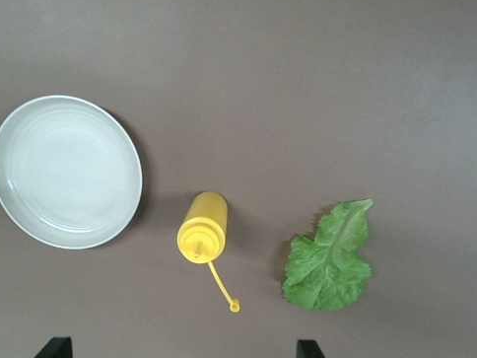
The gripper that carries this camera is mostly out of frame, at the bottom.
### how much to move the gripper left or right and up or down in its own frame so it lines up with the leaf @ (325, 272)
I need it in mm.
162 mm right, then 62 mm down

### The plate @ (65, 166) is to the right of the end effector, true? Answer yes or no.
No

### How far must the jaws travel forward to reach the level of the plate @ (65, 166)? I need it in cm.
35.2 cm

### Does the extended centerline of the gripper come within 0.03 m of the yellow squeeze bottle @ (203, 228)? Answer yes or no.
Yes

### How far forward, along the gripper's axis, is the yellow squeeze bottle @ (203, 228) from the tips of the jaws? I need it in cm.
20.5 cm

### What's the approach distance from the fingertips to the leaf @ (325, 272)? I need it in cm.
33.1 cm

